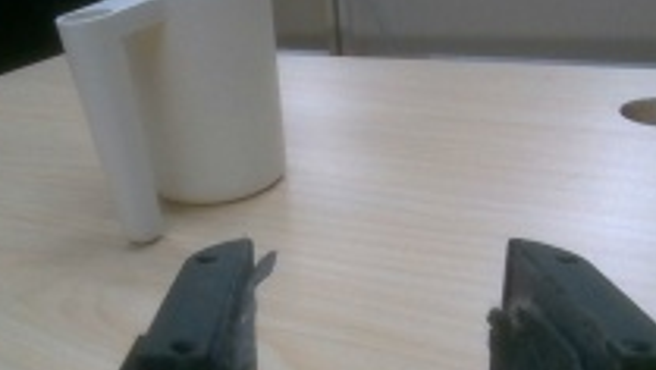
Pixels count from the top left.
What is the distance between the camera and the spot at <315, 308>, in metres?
0.240 m
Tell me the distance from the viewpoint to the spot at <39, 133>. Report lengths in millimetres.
449 mm
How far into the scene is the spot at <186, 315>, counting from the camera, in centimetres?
7.9 cm
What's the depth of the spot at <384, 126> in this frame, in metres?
0.397 m
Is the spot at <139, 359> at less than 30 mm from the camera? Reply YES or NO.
NO
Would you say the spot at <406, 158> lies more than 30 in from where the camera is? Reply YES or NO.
NO
